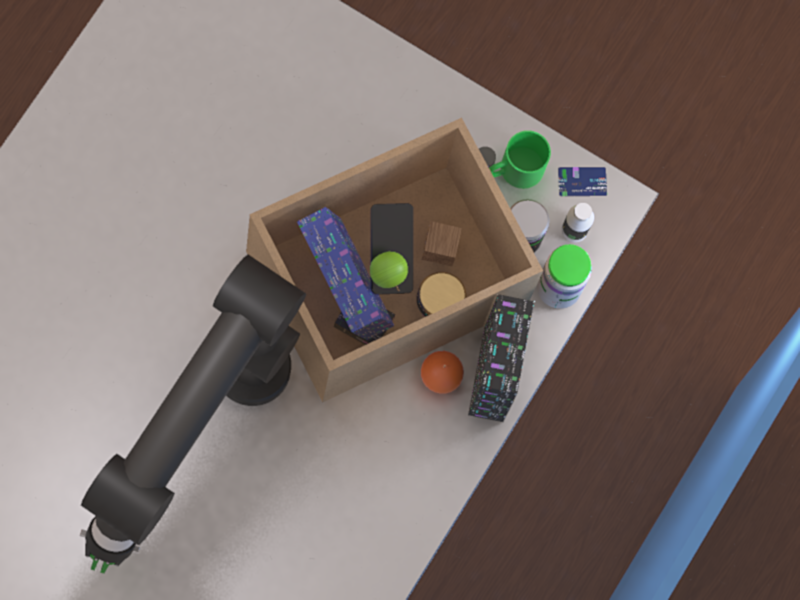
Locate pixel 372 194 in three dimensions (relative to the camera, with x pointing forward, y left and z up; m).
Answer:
(5.030, 0.048, 0.184)

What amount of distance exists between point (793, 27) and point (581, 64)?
459 millimetres

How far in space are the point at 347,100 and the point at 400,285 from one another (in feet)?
1.346

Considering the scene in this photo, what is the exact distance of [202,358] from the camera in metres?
4.519

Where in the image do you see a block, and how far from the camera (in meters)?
(441, 243), 5.006 meters

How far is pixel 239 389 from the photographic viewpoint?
4932 mm

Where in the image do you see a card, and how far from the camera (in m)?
(582, 181), 5.118 m

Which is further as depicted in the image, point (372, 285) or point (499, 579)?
point (499, 579)

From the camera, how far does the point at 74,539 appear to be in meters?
4.875

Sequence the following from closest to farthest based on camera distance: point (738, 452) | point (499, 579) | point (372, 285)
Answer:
1. point (738, 452)
2. point (372, 285)
3. point (499, 579)

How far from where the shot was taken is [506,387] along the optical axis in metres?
4.789

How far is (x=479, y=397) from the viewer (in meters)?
4.857

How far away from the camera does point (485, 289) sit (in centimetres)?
482.1

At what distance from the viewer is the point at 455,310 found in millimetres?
4807

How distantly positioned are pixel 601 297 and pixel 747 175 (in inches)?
16.10

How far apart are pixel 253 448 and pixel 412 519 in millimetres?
298

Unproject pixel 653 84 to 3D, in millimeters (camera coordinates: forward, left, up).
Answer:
(5994, -526, 447)

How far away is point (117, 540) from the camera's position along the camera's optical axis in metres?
4.595

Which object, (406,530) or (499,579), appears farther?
(499,579)
